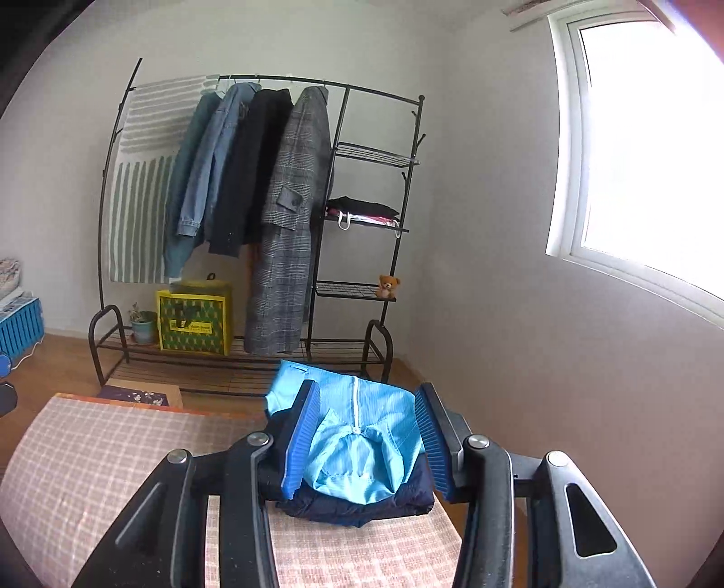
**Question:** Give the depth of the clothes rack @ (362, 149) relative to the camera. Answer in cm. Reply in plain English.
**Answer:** Measured from the camera, the clothes rack @ (362, 149) is 96.5 cm away.

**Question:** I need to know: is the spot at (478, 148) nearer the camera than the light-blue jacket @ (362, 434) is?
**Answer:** nope

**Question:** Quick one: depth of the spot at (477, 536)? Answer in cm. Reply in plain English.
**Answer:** Relative to the camera, the spot at (477, 536) sits at a depth of 4.2 cm.

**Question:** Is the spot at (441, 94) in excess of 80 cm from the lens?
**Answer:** yep

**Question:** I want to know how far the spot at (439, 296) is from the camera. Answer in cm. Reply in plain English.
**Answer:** The camera sees the spot at (439, 296) at a depth of 151.4 cm.

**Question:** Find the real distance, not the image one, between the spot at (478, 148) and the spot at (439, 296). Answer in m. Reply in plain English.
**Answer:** The 3D distance between the spot at (478, 148) and the spot at (439, 296) comes to 0.847 m.

